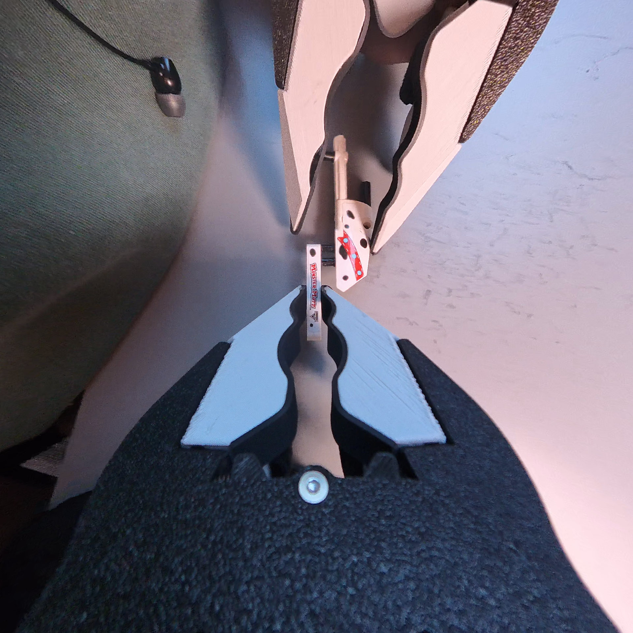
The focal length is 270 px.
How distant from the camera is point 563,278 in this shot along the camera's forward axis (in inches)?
6.63

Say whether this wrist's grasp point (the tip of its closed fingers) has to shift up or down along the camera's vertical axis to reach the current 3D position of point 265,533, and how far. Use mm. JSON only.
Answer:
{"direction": "down", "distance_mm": 52}

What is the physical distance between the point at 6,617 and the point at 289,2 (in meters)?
0.294

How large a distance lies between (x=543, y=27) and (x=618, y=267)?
0.153 metres

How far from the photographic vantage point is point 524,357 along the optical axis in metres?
0.163

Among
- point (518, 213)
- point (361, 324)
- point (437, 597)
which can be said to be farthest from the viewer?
point (518, 213)

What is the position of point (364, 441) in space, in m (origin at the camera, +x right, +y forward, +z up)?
(0.012, 0.068, -0.032)

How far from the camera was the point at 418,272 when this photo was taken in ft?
0.552

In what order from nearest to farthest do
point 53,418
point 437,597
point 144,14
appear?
point 437,597, point 144,14, point 53,418

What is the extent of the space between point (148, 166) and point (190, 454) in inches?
5.72

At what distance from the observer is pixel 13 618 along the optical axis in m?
0.126

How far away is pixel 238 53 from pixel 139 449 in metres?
0.242

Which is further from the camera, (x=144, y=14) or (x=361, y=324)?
(x=144, y=14)

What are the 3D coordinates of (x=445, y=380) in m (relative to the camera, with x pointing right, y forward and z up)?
(0.039, 0.080, -0.019)

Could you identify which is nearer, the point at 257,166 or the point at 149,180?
the point at 149,180

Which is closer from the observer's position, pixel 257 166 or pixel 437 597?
pixel 437 597

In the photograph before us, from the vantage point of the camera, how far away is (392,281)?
6.59 inches

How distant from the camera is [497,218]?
172mm

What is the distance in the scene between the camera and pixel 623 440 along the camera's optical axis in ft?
0.520

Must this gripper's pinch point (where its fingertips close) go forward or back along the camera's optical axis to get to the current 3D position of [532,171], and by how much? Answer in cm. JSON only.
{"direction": "forward", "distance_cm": 2.3}

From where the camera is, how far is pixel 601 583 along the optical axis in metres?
0.150

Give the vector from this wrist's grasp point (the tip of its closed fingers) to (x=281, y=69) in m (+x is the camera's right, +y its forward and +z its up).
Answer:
(-0.014, -0.045, 0.086)

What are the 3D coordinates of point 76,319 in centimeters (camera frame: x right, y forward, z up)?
(-11.8, 13.1, -0.1)

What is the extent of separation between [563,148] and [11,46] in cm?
28.4

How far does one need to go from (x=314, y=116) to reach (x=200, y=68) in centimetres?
10.2

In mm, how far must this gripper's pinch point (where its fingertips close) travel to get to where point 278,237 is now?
46

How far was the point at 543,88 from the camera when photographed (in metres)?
0.181
